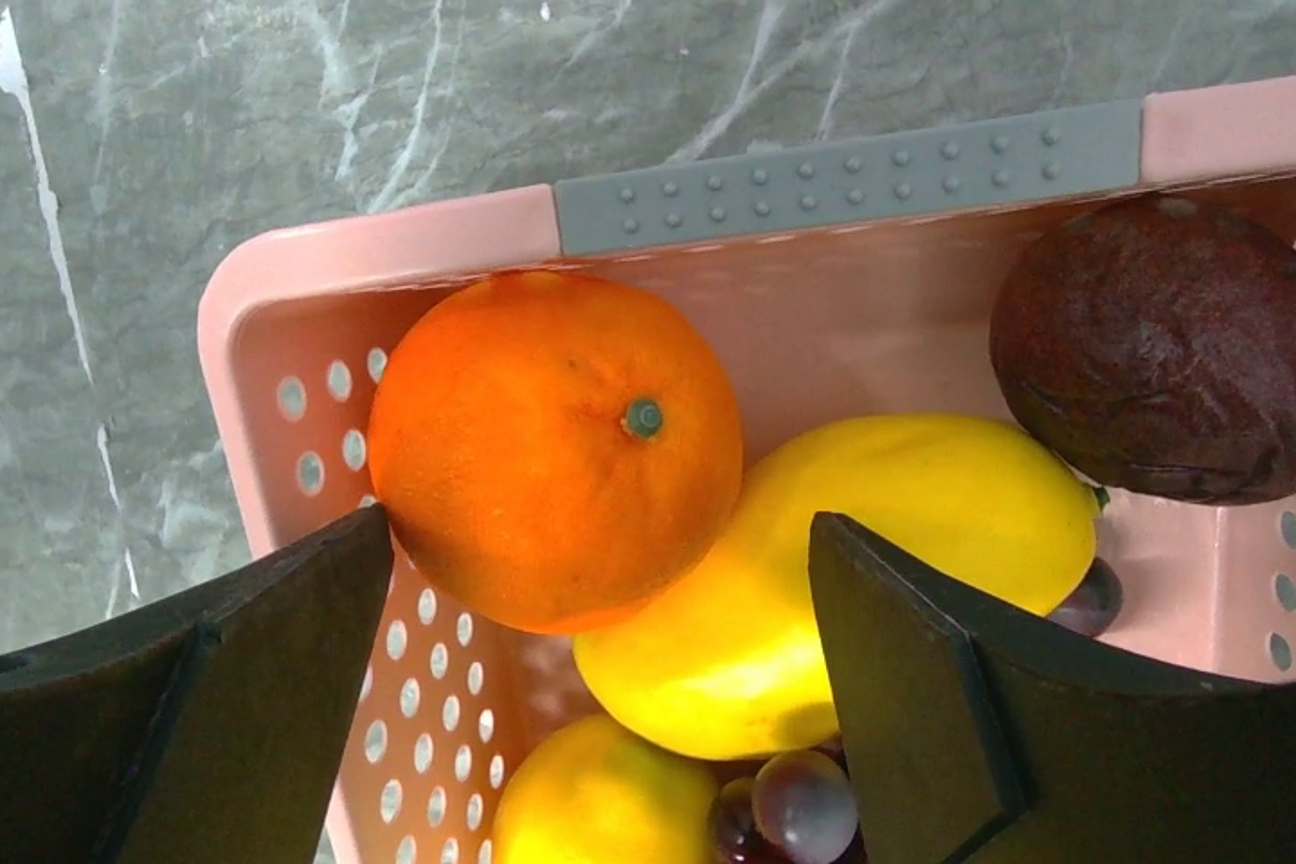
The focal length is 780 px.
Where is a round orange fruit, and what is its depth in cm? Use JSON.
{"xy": [557, 436], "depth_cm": 12.9}
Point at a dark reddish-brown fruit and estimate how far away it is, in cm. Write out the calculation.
Location: (1176, 342)
Edges: (1144, 492), (1215, 208)
Span in the image = sqrt((1215 - 1144)^2 + (492 - 208)^2) = 293 px
True span ≈ 5.3 cm
Distance = focal length * true span / span in the image = 780 * 5.3 / 293 = 14.1 cm
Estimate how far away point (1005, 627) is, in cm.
8.6
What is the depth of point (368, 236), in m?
0.120
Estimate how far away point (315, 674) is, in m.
0.113
